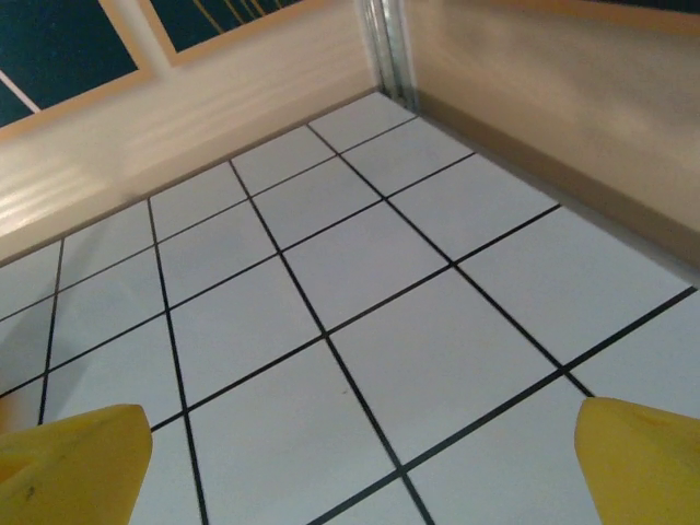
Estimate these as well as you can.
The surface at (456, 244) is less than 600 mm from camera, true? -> yes
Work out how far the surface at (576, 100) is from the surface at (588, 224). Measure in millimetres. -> 101 mm
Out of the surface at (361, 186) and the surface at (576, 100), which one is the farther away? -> the surface at (361, 186)
